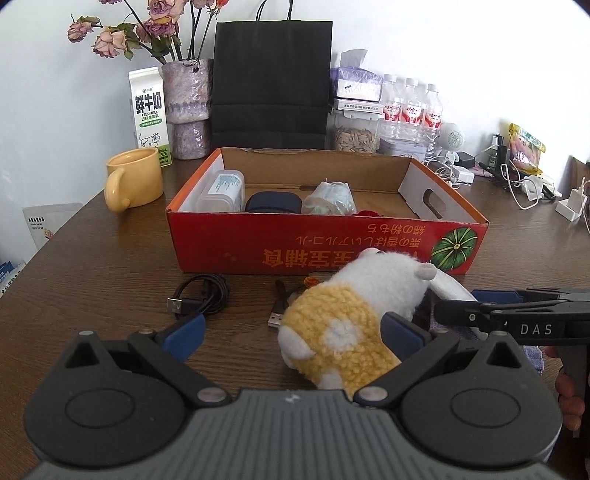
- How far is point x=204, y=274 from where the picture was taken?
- The depth of point x=204, y=274 is 23.5 cm.
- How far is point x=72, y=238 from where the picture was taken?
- The depth of point x=72, y=238 is 31.4 cm.
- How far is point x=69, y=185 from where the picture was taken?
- The depth of point x=69, y=185 is 71.8 cm.
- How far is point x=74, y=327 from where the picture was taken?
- The depth of point x=74, y=327 is 19.3 cm.
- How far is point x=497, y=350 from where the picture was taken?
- The depth of point x=497, y=350 is 7.2 cm.
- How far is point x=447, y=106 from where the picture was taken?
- The depth of point x=447, y=106 is 61.6 cm.
